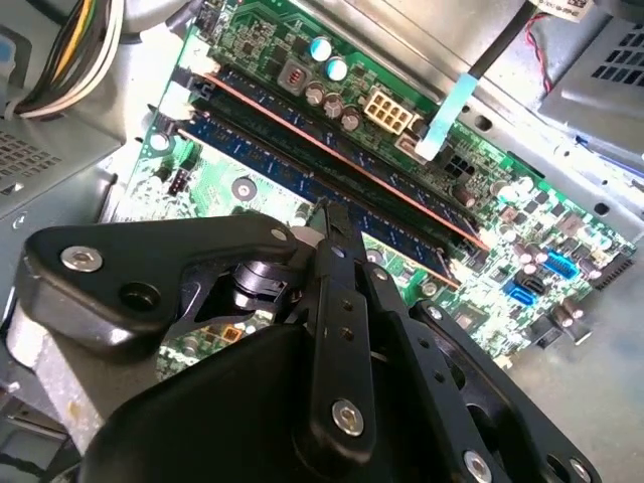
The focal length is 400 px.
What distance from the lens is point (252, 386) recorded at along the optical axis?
6.8 cm

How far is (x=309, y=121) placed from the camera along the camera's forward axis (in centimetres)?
16.3

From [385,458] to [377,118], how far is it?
0.132m

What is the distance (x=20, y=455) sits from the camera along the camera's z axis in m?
0.194

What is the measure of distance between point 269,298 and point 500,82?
0.152m

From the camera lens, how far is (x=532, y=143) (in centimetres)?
19.6

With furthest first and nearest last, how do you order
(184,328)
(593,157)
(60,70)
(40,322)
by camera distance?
(593,157), (60,70), (184,328), (40,322)

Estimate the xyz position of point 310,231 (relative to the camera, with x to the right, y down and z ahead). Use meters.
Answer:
(-0.003, -0.003, 0.133)

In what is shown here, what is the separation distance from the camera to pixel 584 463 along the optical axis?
80mm

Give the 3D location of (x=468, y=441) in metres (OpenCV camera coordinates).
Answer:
(0.025, 0.034, 0.068)

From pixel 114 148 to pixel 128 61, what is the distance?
0.038m

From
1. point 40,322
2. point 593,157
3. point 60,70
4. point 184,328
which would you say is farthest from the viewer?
point 593,157

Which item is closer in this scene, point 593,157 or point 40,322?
point 40,322

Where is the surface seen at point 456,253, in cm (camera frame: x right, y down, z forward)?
(6.8, 0.6, 20.0)

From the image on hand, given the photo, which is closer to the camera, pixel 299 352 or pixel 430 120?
pixel 299 352

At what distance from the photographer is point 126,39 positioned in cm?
16.5

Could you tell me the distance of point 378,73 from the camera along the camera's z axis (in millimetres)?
168

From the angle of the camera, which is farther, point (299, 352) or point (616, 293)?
point (616, 293)

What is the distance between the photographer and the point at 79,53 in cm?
16.0

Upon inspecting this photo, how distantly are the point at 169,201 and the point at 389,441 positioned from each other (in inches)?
6.42

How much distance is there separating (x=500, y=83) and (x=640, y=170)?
73mm

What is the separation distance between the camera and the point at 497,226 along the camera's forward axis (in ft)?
0.666

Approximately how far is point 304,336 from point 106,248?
1.67 inches
